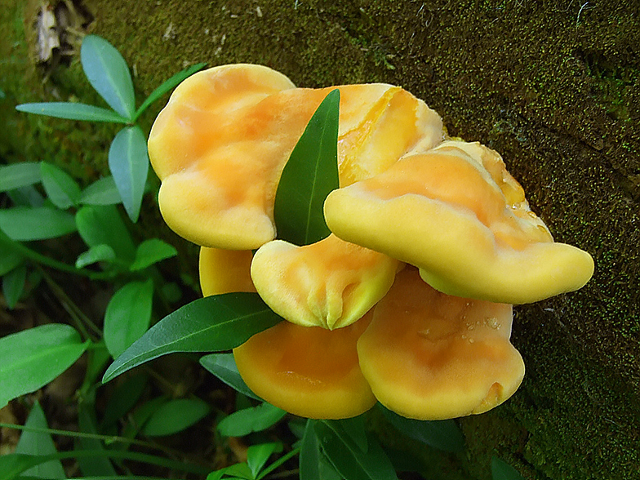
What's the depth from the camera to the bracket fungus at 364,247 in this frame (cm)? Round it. roughly 21 cm
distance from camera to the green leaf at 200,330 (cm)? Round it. roughly 24 cm
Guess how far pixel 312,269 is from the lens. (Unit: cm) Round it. roughly 21 cm
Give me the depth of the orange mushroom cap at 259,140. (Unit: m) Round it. roughly 0.24 m
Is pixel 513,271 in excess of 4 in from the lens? yes
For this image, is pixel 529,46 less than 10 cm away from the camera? no
